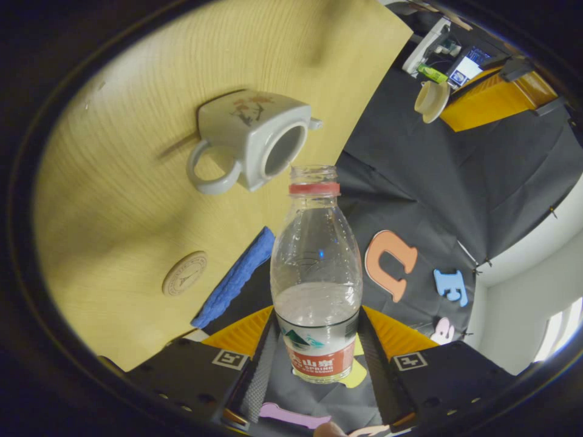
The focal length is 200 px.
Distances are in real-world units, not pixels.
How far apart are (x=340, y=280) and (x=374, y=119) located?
3.171 ft

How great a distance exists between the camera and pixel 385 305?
2.236ft

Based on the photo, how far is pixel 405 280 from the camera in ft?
2.539

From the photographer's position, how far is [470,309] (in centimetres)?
82.0

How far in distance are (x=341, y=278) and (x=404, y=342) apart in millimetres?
57

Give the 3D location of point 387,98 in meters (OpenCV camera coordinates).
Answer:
(0.433, -0.678, 0.691)

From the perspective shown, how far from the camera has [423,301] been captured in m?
0.747

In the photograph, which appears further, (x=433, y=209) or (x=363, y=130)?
(x=433, y=209)

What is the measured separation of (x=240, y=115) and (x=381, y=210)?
930 mm

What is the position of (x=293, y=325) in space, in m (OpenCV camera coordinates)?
(-0.002, 0.074, 0.103)

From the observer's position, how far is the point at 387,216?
2.962 feet

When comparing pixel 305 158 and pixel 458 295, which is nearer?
pixel 305 158

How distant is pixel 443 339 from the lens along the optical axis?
0.641 m

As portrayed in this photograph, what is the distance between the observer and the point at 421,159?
79.8cm

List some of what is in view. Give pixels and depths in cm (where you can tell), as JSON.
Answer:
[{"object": "bottle", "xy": [314, 266], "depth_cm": 10.1}, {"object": "round coaster", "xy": [184, 273]}, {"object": "lid", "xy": [431, 99]}]

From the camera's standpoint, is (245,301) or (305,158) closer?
(305,158)

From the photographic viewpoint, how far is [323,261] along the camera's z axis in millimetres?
101

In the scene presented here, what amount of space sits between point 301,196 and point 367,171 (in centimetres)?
102.6
